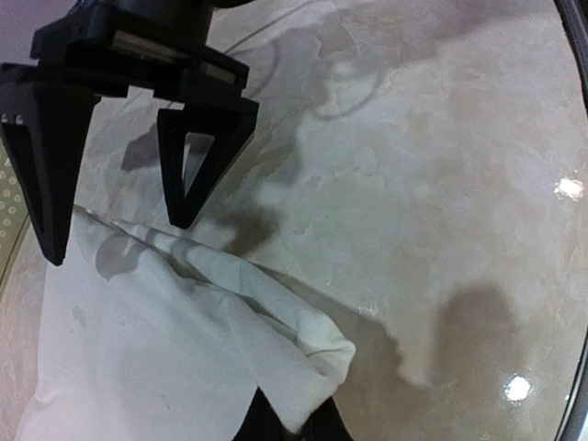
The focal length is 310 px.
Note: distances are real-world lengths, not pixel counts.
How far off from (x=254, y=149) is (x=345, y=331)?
4.83 inches

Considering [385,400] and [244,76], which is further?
[244,76]

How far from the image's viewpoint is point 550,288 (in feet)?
0.38

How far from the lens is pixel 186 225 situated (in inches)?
7.32

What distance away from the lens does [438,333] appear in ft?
0.42

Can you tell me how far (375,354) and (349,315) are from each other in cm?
2.3

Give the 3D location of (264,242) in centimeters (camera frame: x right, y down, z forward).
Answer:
(-1.5, 1.5, 17.2)

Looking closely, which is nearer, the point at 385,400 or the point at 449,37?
the point at 385,400

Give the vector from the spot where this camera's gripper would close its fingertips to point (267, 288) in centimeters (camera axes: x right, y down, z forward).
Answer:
(-1.3, -1.6, 6.4)

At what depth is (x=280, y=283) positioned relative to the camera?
16.1cm

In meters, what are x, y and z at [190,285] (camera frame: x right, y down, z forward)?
(-0.059, 0.040, 0.172)

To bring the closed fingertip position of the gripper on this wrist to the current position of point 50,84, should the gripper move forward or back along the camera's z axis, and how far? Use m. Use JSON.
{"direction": "back", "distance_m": 0.026}

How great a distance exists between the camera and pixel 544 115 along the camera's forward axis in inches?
5.76

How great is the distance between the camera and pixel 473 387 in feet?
0.38

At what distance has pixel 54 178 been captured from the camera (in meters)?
0.09

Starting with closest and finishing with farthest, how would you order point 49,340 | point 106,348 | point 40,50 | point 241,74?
point 40,50, point 241,74, point 106,348, point 49,340

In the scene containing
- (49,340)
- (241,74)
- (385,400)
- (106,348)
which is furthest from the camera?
(49,340)

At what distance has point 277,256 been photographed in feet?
0.55

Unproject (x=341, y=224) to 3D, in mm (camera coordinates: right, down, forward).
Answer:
(26, 5, 163)

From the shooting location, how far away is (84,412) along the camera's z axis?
0.544ft

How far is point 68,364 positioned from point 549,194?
0.35m

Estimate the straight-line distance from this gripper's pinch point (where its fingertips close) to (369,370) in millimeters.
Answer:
58

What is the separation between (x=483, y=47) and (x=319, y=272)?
198 mm

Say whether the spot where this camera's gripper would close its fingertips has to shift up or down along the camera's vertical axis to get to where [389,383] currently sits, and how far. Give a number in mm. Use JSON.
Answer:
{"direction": "down", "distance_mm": 26}

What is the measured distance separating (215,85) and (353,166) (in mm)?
86

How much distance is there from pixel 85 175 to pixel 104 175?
0.03 meters

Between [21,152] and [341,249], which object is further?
[341,249]
